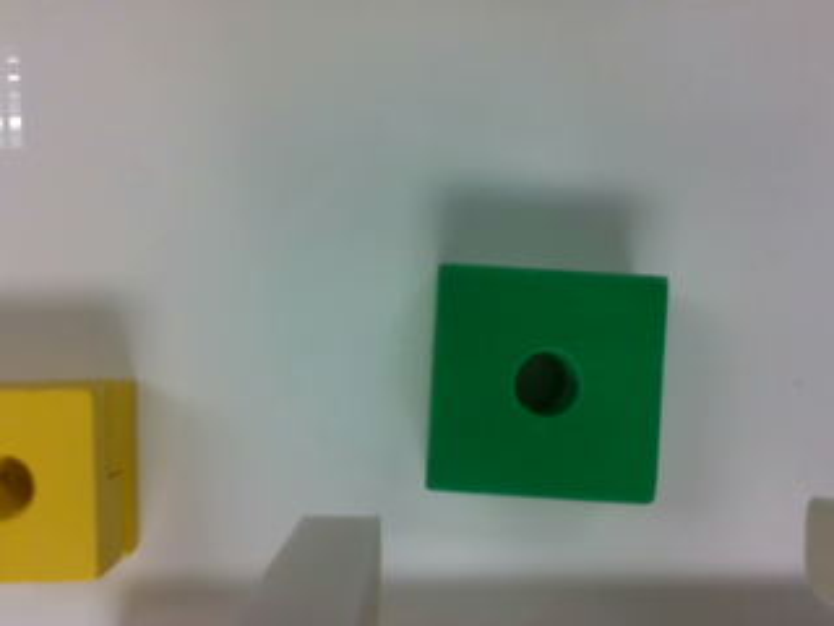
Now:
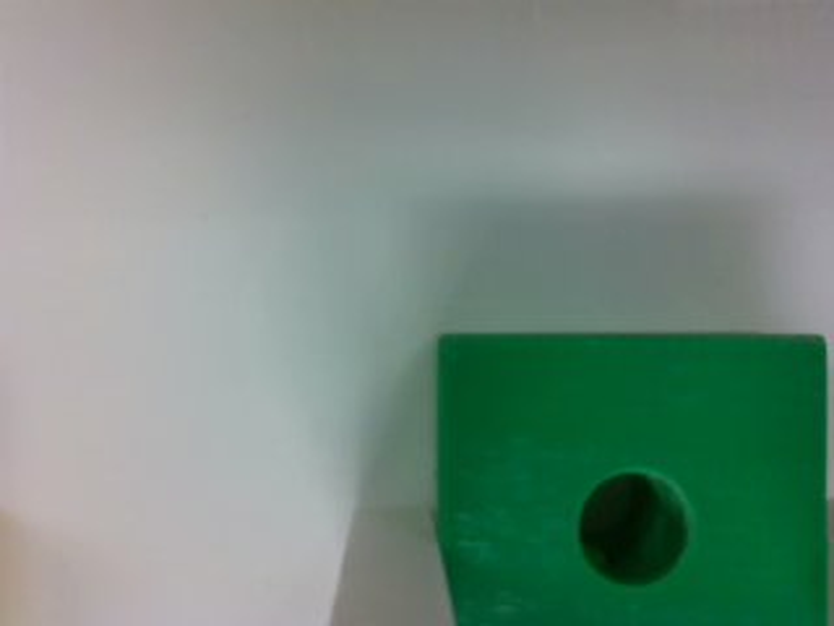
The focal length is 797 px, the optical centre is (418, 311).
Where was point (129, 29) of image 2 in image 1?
[234, 79]
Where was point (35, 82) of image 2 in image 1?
[173, 112]
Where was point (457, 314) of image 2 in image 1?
[445, 263]
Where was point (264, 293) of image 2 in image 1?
[321, 249]
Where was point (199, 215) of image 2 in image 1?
[279, 198]
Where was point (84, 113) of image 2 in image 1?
[206, 133]
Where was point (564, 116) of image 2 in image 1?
[514, 135]
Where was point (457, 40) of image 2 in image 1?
[445, 86]
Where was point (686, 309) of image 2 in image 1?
[592, 259]
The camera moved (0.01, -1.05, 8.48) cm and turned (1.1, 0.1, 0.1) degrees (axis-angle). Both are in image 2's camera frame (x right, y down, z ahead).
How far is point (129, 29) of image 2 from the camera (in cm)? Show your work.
Same point in image 1: (234, 79)
Lens distortion: small
Without the rotation = (234, 79) rotated by (-1.1, -0.1, -0.1) degrees = (233, 96)
Disparity in x = 233 − 129 = 104 px
Pixels from centre = 233 − 418 = -185 px
Depth = (focal length × move right − pixels from centre × move ahead) / disparity = (797 × 0.01 − (-185) × 8.48) / 104 = (7.97 − (-1568.8)) / 104 = 1576.77 / 104 = 15.2 cm
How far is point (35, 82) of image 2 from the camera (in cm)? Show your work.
Same point in image 1: (173, 112)
Lens distortion: small
Without the rotation = (173, 112) rotated by (-1.1, -0.1, -0.1) degrees = (172, 129)
Disparity in x = 172 − 35 = 137 px
Pixels from centre = 172 − 418 = -246 px
Depth = (focal length × move right − pixels from centre × move ahead) / disparity = (797 × 0.01 − (-246) × 8.48) / 137 = (7.97 − (-2086.08)) / 137 = 2094.05 / 137 = 15.3 cm
